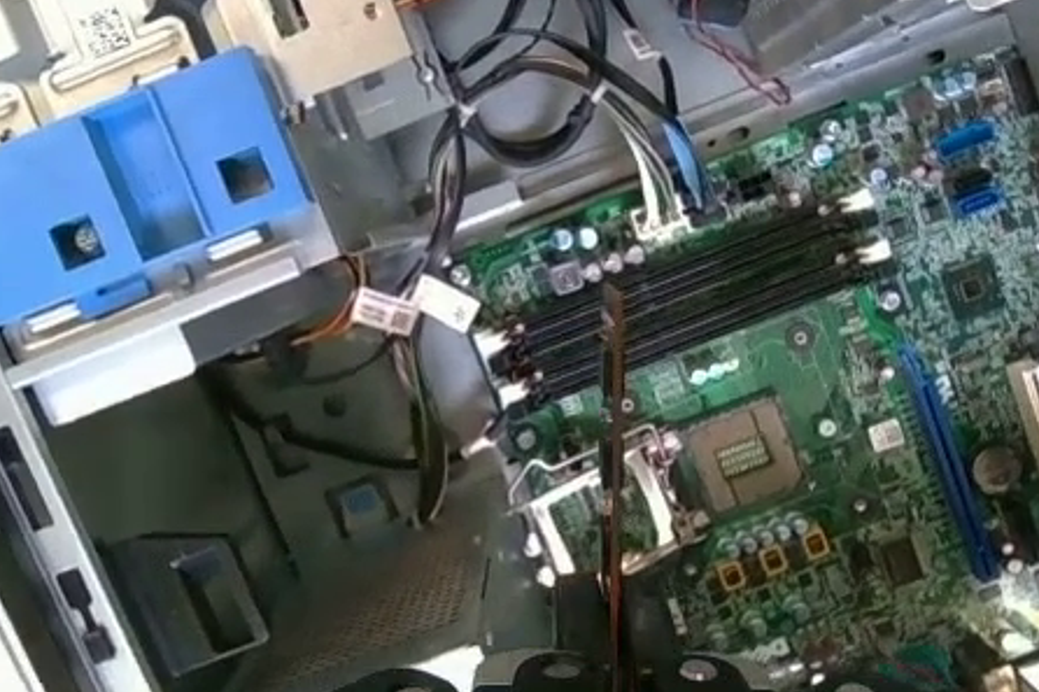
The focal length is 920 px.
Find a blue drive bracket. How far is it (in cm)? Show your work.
Location: (80, 210)
Edge pixels: (90, 111), (156, 275)
Span in the image = sqrt((156 - 90)^2 + (275 - 111)^2) = 177 px
Actual span: about 4.1 cm
Depth = focal length * actual span / span in the image = 920 * 4.1 / 177 = 21.3 cm
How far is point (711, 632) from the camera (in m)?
0.39
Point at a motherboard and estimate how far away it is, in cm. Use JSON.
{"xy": [893, 471], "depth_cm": 38.0}
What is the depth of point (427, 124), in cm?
37.0
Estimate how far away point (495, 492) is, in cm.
36.4
